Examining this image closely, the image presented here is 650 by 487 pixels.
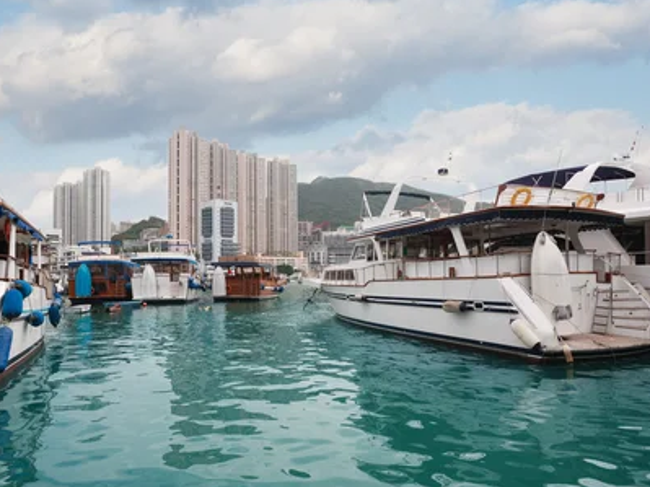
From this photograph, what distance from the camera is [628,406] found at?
7534 mm

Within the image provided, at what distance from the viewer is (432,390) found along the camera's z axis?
28.8ft

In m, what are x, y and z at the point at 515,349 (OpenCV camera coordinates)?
(4.84, 2.71, 11.57)

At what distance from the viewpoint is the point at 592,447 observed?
579 centimetres

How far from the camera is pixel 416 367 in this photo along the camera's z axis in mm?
11015

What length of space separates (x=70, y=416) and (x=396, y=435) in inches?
204

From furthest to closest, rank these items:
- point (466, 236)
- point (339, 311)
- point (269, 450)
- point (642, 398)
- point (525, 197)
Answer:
1. point (339, 311)
2. point (466, 236)
3. point (525, 197)
4. point (642, 398)
5. point (269, 450)

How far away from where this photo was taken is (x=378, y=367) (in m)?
11.1

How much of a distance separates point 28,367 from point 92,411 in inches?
209

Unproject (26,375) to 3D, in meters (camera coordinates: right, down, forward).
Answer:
(-6.87, 3.06, 10.40)

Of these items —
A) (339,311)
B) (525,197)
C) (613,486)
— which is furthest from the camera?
(339,311)

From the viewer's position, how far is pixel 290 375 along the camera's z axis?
1024 centimetres

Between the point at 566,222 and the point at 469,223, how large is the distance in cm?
313

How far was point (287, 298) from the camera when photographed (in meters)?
45.7

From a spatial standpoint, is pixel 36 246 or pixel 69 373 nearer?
pixel 69 373

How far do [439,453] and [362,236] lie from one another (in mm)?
16657

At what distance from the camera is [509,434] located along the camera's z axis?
628 centimetres

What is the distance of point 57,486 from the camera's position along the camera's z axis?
473 cm

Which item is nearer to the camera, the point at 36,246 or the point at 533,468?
the point at 533,468

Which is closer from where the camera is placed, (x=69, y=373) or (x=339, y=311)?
(x=69, y=373)

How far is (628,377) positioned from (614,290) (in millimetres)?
4638

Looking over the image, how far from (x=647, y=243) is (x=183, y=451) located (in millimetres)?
17447

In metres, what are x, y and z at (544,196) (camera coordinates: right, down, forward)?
(6.95, -1.46, 14.65)
